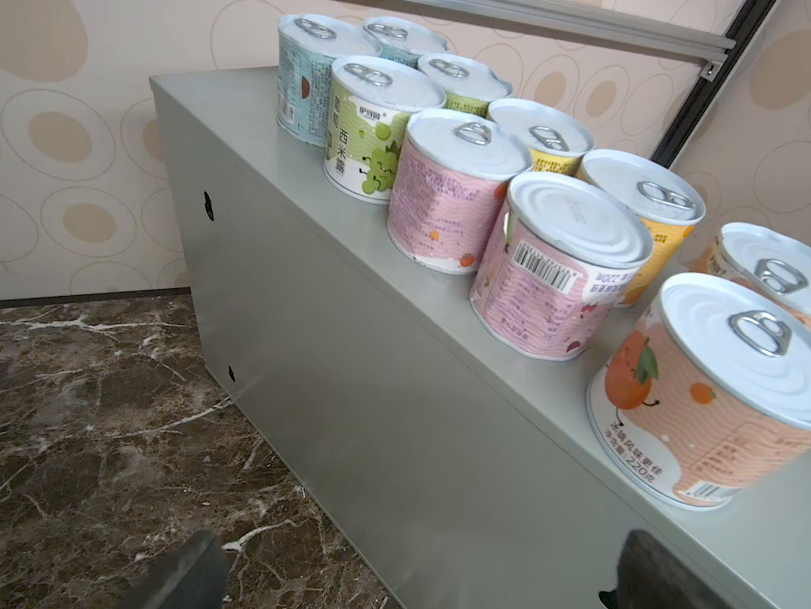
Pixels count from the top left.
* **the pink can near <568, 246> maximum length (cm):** 9.4
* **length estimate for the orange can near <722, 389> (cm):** 9.6
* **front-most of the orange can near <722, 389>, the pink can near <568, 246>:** orange can
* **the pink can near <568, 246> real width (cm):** 6.6
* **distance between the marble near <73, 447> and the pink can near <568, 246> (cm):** 56.2
